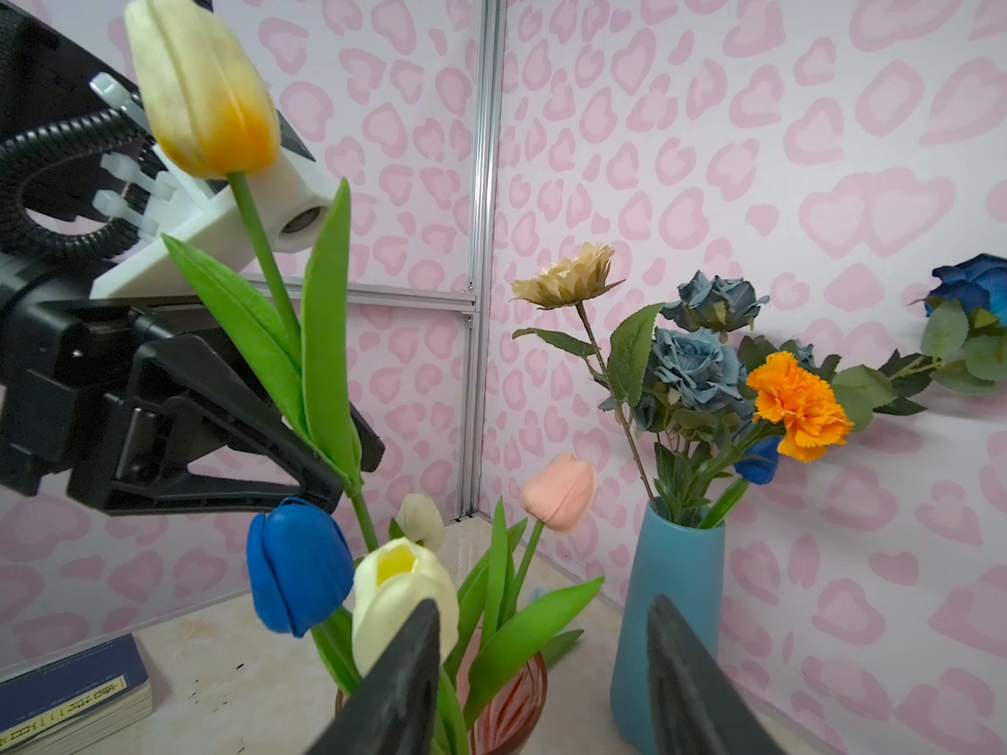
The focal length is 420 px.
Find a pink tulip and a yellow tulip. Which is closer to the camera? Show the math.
Pink tulip: at (559, 494), depth ≈ 23.0 cm
Yellow tulip: at (211, 111), depth ≈ 12.5 cm
Compare the depths: 12.5 < 23.0
Answer: yellow tulip
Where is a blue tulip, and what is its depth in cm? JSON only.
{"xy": [299, 557], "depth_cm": 14.9}
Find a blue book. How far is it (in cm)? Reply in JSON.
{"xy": [60, 706], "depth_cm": 38.1}
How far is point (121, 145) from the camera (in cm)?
16.4
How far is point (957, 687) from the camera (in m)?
0.373
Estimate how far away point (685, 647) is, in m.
0.076
